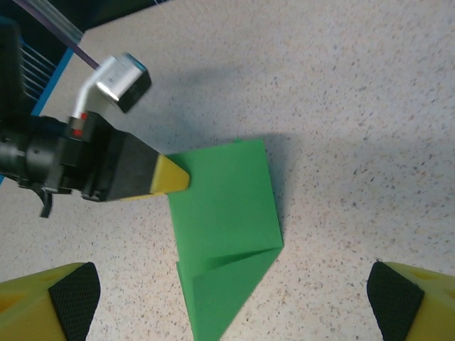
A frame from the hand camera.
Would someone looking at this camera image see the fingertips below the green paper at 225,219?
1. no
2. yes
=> 2
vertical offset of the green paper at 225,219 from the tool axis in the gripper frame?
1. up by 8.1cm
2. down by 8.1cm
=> 2
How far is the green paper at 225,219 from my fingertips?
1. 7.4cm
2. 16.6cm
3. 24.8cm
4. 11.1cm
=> 2
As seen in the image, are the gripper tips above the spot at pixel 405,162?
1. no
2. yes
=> 1
